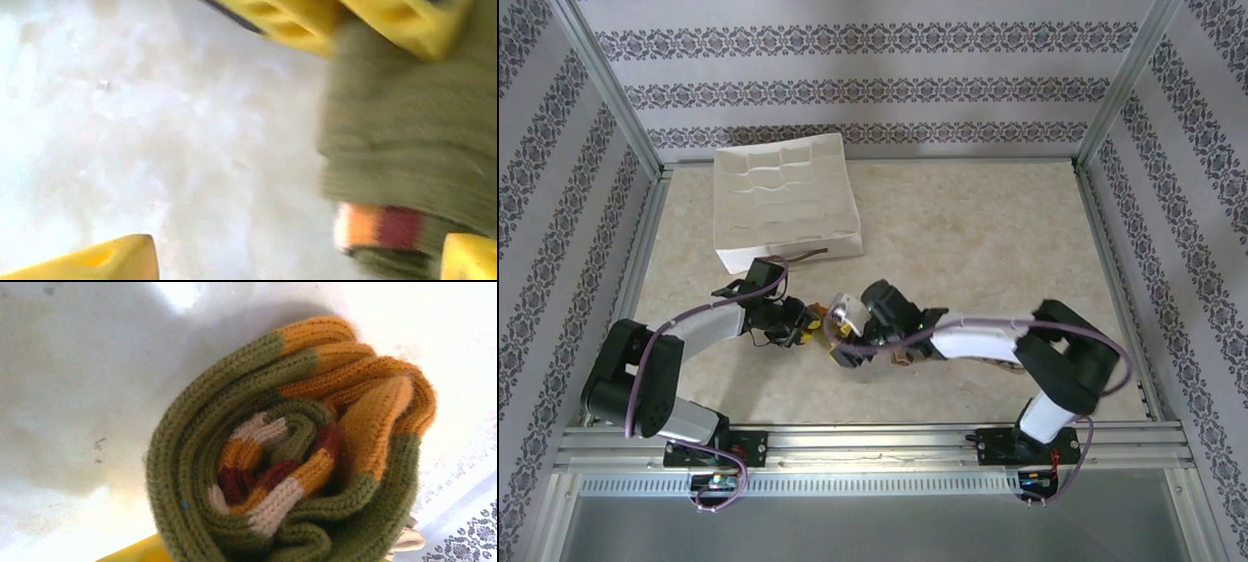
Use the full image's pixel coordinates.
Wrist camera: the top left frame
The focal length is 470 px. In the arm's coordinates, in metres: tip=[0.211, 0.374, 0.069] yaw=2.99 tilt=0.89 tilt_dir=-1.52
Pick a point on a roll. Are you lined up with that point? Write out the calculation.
Roll: pixel (429, 136)
Where the gripper would land, going straight down: (346, 271)
Gap right in the picture ≈ 0.029 m
Gap up in the picture ≈ 0.030 m
Picture right, in the arm's axes = (cos(yaw), sin(yaw)) = (cos(2.99), sin(2.99)) = (-0.989, 0.151)
Picture up, in the arm's axes = (-sin(yaw), cos(yaw)) = (-0.151, -0.989)
Move = gap right × picture right + gap up × picture up = 0.029 × (-0.989, 0.151) + 0.030 × (-0.151, -0.989) = (-0.033, -0.025) m
New position = tip + move = (0.211, 0.374) + (-0.033, -0.025) = (0.178, 0.349) m
Distance to move = √((-0.033)² + (-0.025)²) = 0.041 m
Lined up (within 0.02 m)? 0.041 ≥ 0.02, so no
